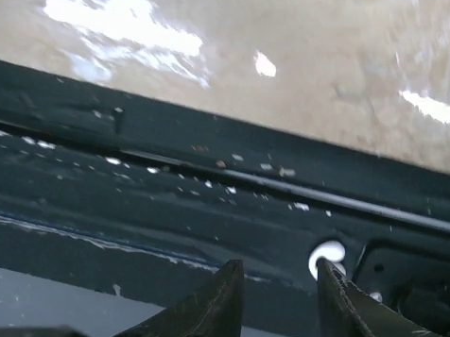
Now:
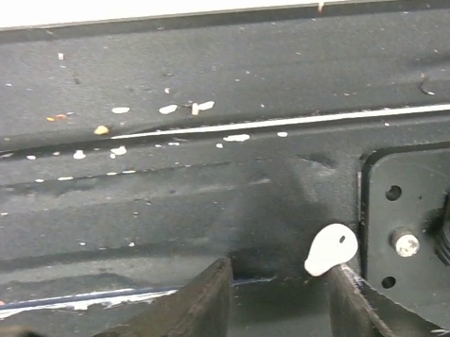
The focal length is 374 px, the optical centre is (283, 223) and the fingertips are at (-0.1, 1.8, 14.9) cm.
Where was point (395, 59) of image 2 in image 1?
[414, 185]
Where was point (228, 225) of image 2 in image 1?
[277, 247]
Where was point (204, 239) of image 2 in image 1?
[260, 250]
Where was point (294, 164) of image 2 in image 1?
[328, 231]
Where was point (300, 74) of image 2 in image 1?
[352, 175]
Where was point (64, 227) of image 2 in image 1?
[182, 216]
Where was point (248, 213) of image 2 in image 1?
[291, 246]
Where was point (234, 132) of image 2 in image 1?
[301, 200]
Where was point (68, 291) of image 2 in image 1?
[169, 248]
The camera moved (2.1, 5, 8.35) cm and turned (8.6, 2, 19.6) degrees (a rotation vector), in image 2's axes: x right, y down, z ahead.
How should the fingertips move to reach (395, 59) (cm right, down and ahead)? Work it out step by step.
Same point in image 1: (414, 185)
Lens distortion: small
With the camera's turn undone = (414, 185) rotated by (-8.6, -2, -19.6) degrees = (388, 202)
Parallax in y = 202 − 59 = 143 px
Pixels from centre = 202 − 223 = -21 px
Depth = (focal length × move down − pixels from centre × move ahead) / parallax = (374 × 5 − (-21) × 8.35) / 143 = (1870 − (-175.35)) / 143 = 2045.35 / 143 = 14.3 cm
Right of the camera = (x − centre x) × depth / focal length = (395 − 283) × 14.3 / 374 = 4.3 cm
Down from the camera = (y − centre y) × depth / focal length = (59 − 223) × 14.3 / 374 = -6.3 cm
Offset = (right, down, depth) − fingertips = (4.3, -6.3, 14.3) − (-0.1, 1.8, 14.9) = (4.4, -8.1, -0.6) cm
Between the fingers? no
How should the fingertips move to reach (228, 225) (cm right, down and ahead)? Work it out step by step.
Same point in image 1: (277, 247)
Lens distortion: small
With the camera's turn undone = (277, 247) rotated by (-8.6, -2, -19.6) degrees = (282, 306)
Parallax in y = 306 − 225 = 81 px
Pixels from centre = 306 − 223 = 83 px
Depth = (focal length × move down − pixels from centre × move ahead) / parallax = (374 × 5 − 83 × 8.35) / 81 = (1870 − 693.05) / 81 = 1176.95 / 81 = 14.5 cm
Right of the camera = (x − centre x) × depth / focal length = (228 − 283) × 14.5 / 374 = -2.1 cm
Down from the camera = (y − centre y) × depth / focal length = (225 − 223) × 14.5 / 374 = 0.1 cm
Offset = (right, down, depth) − fingertips = (-2.1, 0.1, 14.5) − (-0.1, 1.8, 14.9) = (-2.0, -1.7, -0.4) cm
Between the fingers? maybe
